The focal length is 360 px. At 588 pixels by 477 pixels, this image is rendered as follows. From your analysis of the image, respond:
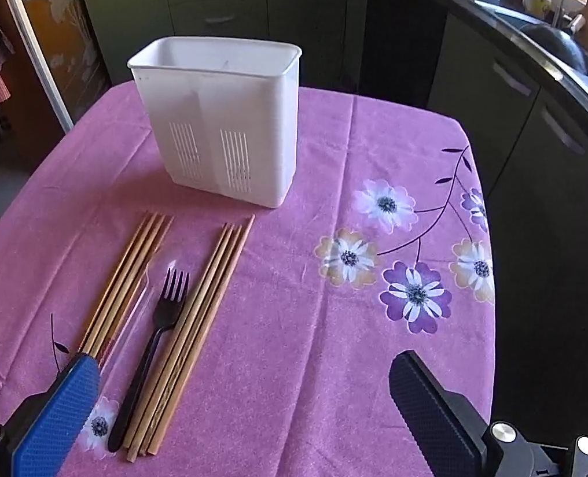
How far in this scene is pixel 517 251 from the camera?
0.711 meters

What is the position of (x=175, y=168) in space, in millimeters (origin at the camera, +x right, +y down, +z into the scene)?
(-124, -76, 360)

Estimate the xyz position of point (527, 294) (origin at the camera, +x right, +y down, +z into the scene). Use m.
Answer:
(0.537, 0.115, 0.678)

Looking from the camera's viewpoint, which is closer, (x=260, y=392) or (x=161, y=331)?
(x=260, y=392)

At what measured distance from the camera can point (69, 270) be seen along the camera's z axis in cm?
31.4

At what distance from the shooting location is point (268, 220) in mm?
359

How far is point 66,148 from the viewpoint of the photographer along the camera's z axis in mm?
434

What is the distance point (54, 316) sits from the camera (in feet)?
0.929

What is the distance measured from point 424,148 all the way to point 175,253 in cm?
33.5

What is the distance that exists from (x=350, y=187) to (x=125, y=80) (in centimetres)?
178.1

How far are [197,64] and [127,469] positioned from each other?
361 mm

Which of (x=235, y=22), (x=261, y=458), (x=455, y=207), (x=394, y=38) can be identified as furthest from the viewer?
(x=235, y=22)

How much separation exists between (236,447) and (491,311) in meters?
0.259

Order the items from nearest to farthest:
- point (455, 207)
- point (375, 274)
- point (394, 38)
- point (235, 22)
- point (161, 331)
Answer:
point (161, 331) → point (375, 274) → point (455, 207) → point (394, 38) → point (235, 22)

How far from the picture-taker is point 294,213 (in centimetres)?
36.4

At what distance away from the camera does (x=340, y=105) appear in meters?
0.488

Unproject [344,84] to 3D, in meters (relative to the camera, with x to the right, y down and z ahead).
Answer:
(0.293, -0.827, 1.786)

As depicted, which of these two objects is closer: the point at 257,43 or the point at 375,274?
the point at 257,43

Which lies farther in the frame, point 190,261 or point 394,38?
point 394,38

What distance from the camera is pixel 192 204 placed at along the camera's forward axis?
36.8 centimetres

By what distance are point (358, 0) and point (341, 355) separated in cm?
162.2

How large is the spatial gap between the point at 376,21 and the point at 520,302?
1.175 m

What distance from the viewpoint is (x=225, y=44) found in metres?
0.284
